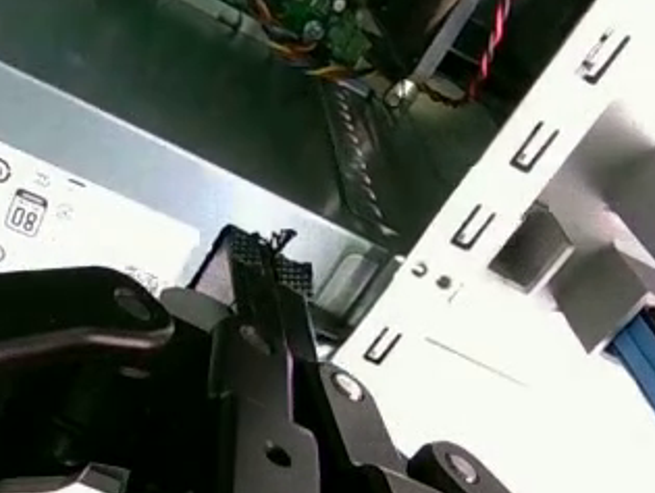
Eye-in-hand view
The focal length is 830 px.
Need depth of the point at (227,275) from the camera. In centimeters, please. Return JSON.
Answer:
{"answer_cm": 14.8}
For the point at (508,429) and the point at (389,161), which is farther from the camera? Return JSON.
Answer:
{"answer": "point at (508,429)"}
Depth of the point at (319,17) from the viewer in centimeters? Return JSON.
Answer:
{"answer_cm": 32.6}
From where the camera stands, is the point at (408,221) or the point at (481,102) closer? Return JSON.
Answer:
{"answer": "point at (481,102)"}
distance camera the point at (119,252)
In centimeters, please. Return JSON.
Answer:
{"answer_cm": 21.0}
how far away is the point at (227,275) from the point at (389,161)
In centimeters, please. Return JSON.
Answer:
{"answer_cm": 14.4}
